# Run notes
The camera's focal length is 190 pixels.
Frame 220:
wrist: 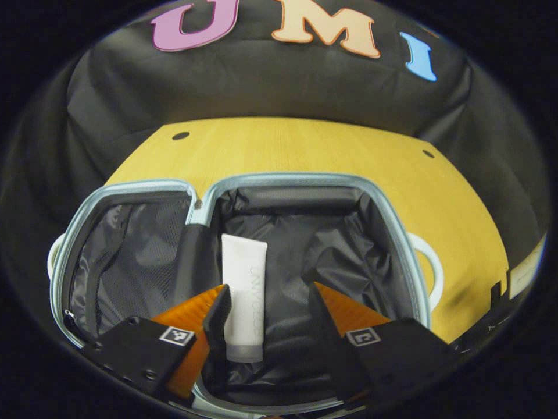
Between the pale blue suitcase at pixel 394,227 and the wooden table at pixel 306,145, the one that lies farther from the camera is the wooden table.
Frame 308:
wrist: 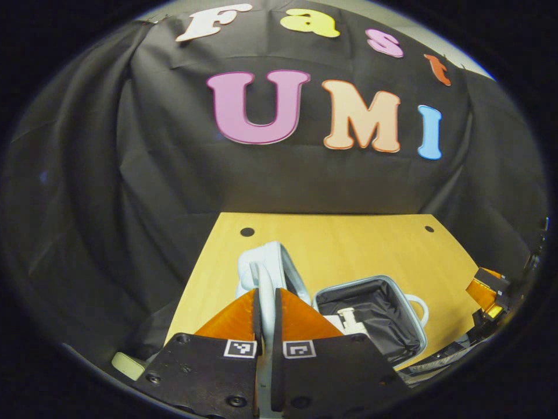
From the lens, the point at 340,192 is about 712mm away.
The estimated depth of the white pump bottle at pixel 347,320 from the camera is 340mm.
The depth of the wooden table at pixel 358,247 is 600mm.
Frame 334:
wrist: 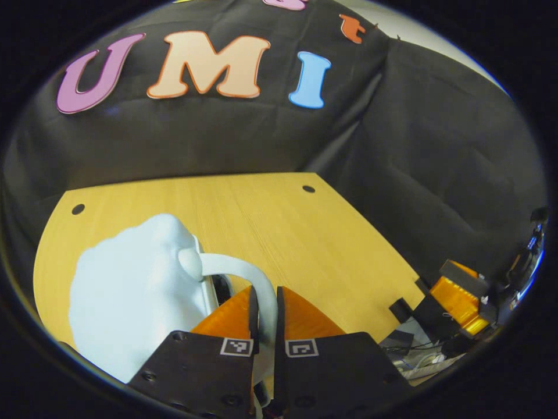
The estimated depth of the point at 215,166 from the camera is 625mm.
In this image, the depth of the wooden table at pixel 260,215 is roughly 539mm.
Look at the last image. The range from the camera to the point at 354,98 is 664mm.
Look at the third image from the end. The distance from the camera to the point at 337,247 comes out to 225mm.
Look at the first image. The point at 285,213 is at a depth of 260mm.
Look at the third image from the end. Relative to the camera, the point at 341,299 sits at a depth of 106mm.
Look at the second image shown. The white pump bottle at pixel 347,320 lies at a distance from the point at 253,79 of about 805mm.
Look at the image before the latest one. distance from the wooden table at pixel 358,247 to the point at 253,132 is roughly 570mm
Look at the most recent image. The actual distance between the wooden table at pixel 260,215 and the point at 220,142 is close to 314mm.
